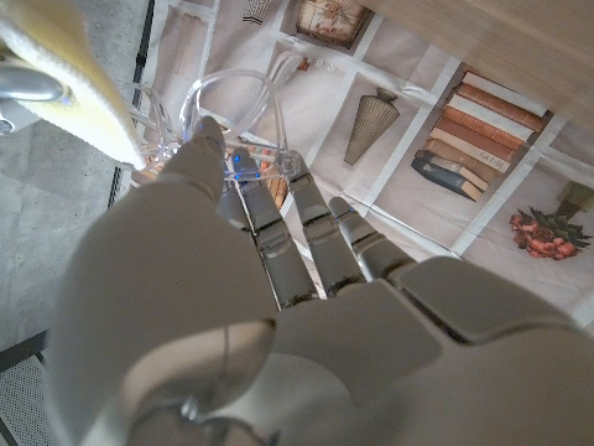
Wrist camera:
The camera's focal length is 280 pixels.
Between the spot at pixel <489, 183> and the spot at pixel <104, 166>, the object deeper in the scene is the spot at pixel <104, 166>.
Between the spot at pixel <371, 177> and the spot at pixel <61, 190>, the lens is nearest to the spot at pixel <371, 177>.
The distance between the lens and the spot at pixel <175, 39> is 27.3 inches.
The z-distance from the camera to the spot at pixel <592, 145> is 18.0 inches.
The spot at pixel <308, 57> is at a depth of 22.4 inches.
